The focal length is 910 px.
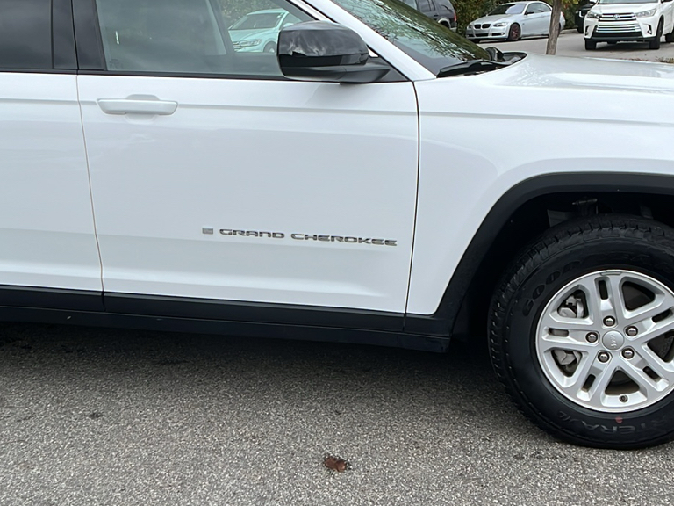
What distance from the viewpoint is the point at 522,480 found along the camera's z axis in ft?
10.5

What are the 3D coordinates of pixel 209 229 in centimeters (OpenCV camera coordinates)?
(-48, -9, 339)

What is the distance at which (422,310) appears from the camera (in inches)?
134

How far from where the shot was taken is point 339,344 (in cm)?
445

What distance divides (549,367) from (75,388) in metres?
1.94

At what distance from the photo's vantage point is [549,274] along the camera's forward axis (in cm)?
326

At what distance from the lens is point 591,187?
125 inches

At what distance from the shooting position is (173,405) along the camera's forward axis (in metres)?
3.71

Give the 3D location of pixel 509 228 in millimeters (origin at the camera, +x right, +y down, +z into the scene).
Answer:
(636, -91, 3501)

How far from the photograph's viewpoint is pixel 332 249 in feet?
11.0

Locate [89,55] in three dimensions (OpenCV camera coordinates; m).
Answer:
(-0.95, -0.75, 3.40)

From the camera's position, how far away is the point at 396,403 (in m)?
3.77

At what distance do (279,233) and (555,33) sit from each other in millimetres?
9789

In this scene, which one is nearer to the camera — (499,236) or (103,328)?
(499,236)

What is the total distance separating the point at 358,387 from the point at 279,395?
1.13 ft

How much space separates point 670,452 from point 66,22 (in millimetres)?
2747

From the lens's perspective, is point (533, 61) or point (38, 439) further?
point (533, 61)

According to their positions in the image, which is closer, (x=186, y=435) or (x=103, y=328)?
(x=186, y=435)

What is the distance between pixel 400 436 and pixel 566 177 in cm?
113

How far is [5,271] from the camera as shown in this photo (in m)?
3.59

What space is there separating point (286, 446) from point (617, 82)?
177 centimetres
